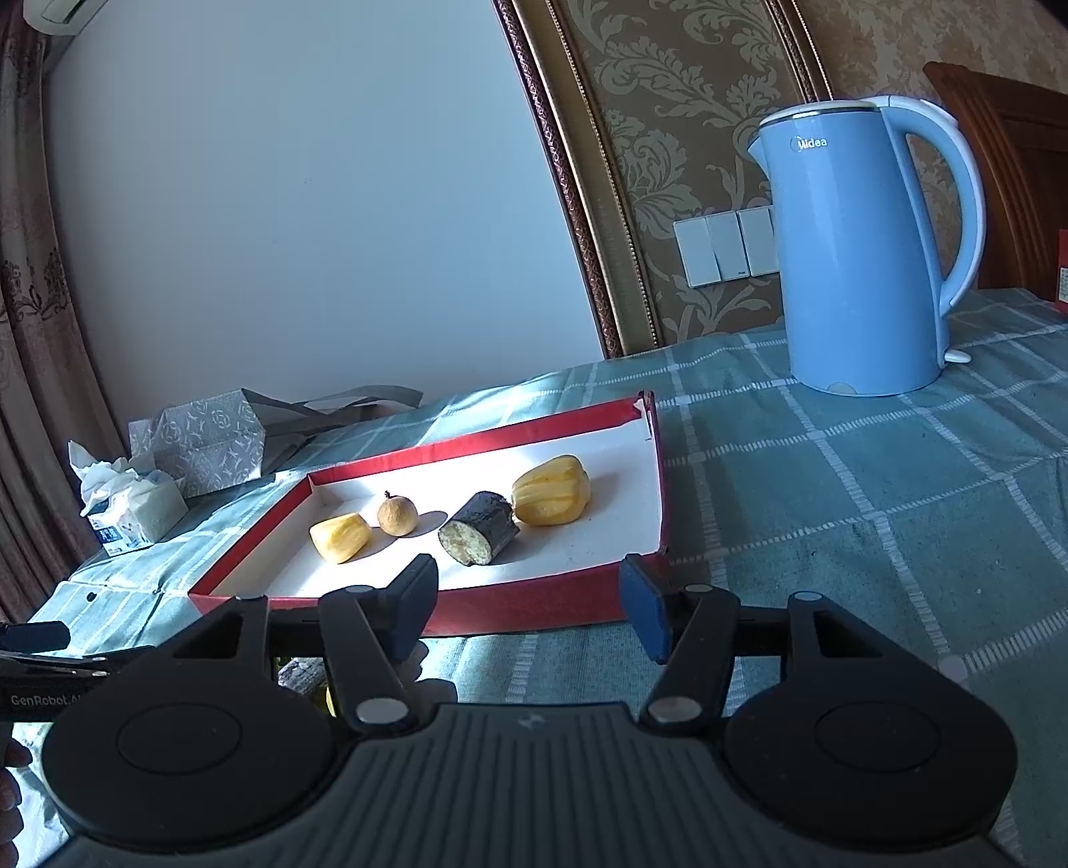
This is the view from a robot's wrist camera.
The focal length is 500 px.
the dark cut stub at pixel (478, 536) broader than 2 centimetres
[1] No
[2] Yes
2
How long is the dark cut stub at pixel (478, 536), as best you can tell?
[1] 15.0 centimetres
[2] 4.7 centimetres
[3] 8.4 centimetres
2
Which is more close to camera, the yellow ribbed fruit at pixel (553, 489) or the grey patterned bag at pixel (201, 445)?
[1] the yellow ribbed fruit
[2] the grey patterned bag
1
Which is nearer to us in this shot, the red tray at pixel (508, 611) or the blue kettle at pixel (862, 248)?
[1] the blue kettle
[2] the red tray
2
What's the length of the vector from the dark cut stub at pixel (478, 536) to the red tray at pixel (508, 611)?
[1] 2.3 centimetres
[2] 3.2 centimetres
[3] 6.3 centimetres
[4] 4.5 centimetres
3
